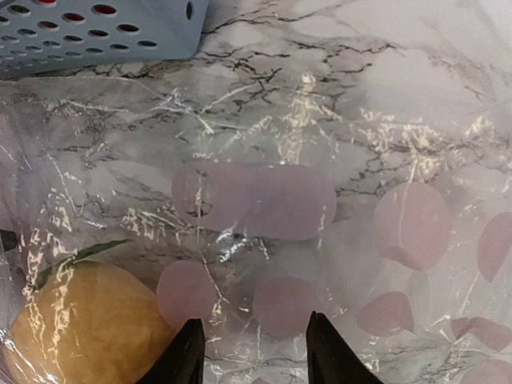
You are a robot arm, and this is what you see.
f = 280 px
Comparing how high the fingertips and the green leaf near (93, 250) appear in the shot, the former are lower.
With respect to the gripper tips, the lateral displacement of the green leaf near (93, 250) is 3.4 inches to the left.
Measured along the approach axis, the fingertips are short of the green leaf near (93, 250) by 1.6 inches.
